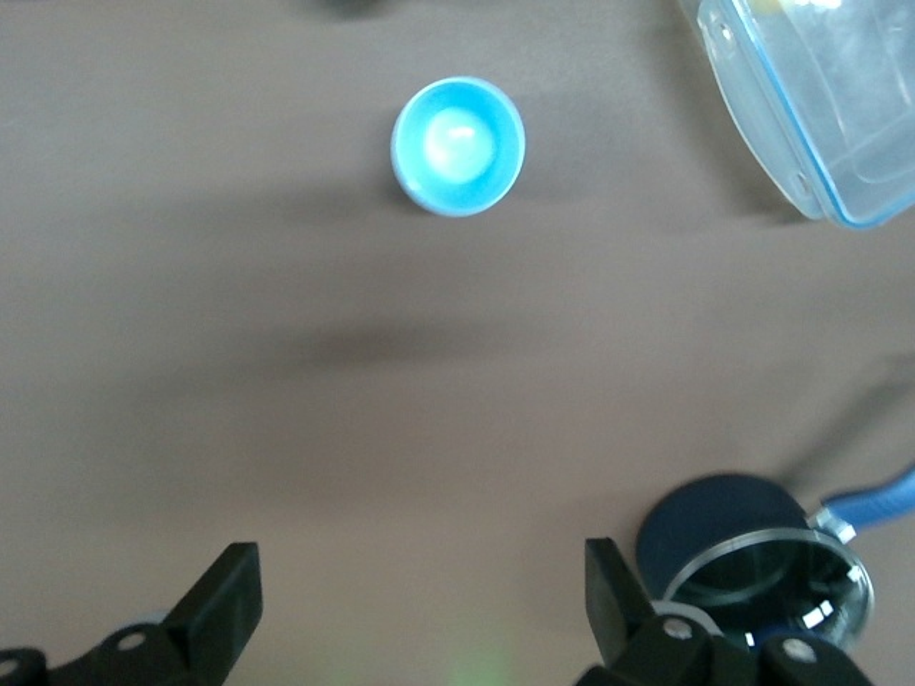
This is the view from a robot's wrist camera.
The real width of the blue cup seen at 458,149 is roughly 83 mm.
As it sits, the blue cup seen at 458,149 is 47 mm tall.
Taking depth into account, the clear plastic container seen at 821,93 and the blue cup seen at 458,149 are 231 mm apart.
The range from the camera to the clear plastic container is 337 mm.
